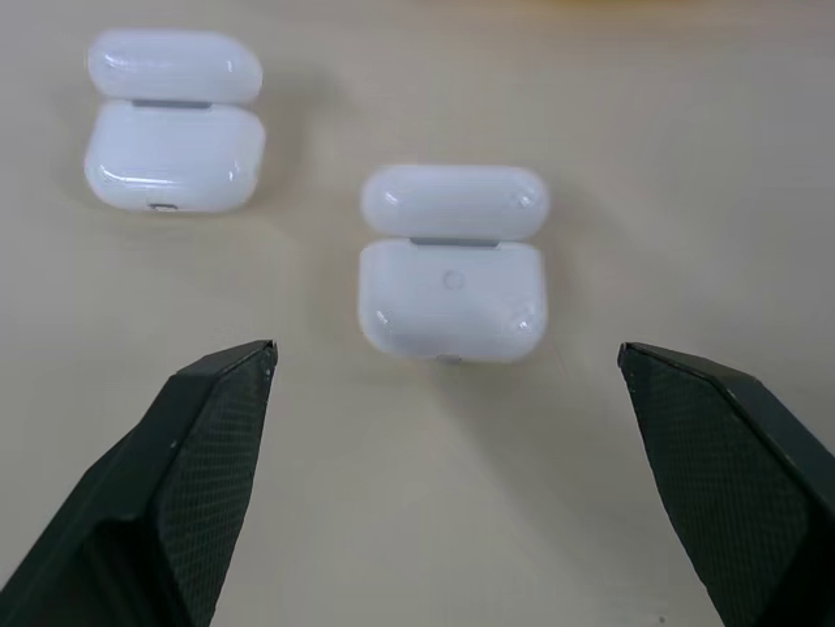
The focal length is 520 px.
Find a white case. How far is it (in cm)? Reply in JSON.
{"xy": [453, 293], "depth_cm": 12.6}
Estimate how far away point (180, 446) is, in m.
0.061
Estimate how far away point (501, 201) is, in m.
0.130
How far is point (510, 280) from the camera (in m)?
0.127
